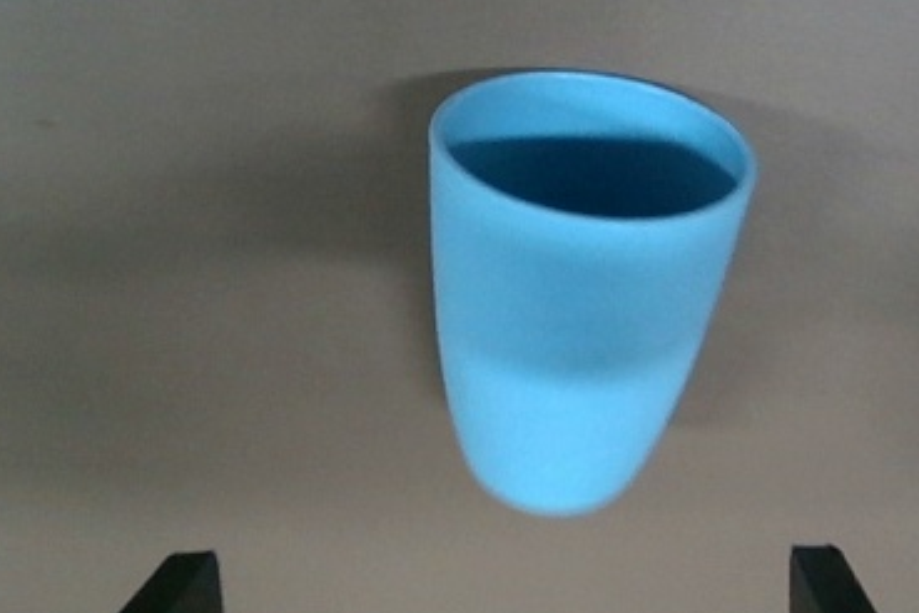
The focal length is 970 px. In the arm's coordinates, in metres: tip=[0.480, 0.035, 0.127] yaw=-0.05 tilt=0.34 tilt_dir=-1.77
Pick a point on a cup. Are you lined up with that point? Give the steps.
Cup: at (591, 193)
Where the gripper would land: (536, 345)
Gap right in the picture ≈ 0.011 m
Gap up in the picture ≈ 0.014 m
Picture right, in the arm's axes = (cos(yaw), sin(yaw)) = (cos(-0.05), sin(-0.05)) = (0.999, -0.050)
Picture up, in the arm's axes = (-sin(yaw), cos(yaw)) = (0.050, 0.999)
Move = gap right × picture right + gap up × picture up = 0.011 × (0.999, -0.050) + 0.014 × (0.050, 0.999) = (0.012, 0.013) m
Goal = tip + move = (0.480, 0.035) + (0.012, 0.013) = (0.492, 0.048) m
Length of the move = √(0.012² + 0.013²) = 0.018 m
Lined up (within 0.02 m)? 0.018 < 0.02, so yes
